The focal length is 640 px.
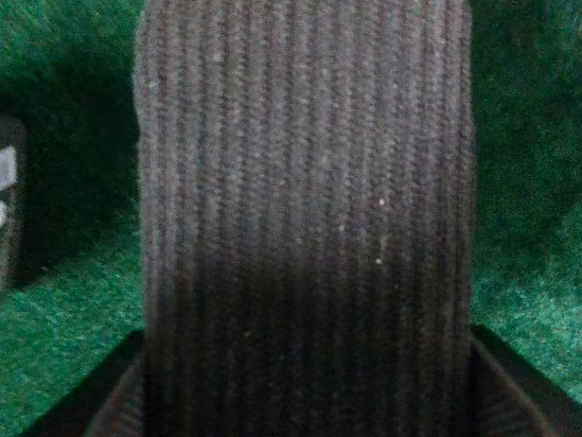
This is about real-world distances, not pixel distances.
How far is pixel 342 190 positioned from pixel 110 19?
0.432 feet

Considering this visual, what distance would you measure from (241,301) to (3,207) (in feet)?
0.402

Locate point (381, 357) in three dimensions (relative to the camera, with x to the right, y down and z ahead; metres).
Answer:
(0.014, 0.021, 0.100)

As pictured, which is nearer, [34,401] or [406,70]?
[406,70]

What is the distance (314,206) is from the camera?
0.326 feet

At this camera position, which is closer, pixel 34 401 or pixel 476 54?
pixel 476 54

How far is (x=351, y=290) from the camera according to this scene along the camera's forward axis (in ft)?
0.327

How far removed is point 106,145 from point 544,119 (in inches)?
5.57

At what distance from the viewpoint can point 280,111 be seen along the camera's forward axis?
0.099m

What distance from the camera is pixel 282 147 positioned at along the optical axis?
0.099 meters

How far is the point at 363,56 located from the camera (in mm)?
98

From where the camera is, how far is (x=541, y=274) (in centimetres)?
22.5

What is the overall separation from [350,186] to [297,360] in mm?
28

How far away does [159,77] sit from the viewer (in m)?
0.099

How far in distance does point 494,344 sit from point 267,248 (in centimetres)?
3.9

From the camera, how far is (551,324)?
0.754 feet

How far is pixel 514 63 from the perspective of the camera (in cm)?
20.5

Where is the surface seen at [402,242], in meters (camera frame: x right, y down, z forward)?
(0.017, 0.004, 0.099)

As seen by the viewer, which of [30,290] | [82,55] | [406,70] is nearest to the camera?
[406,70]

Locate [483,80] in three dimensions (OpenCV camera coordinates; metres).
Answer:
(0.061, -0.044, 0.207)

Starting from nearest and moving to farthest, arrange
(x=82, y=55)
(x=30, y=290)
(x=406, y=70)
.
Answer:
1. (x=406, y=70)
2. (x=82, y=55)
3. (x=30, y=290)

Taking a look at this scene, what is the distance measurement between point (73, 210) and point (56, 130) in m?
0.027

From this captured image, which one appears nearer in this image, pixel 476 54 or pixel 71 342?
pixel 476 54
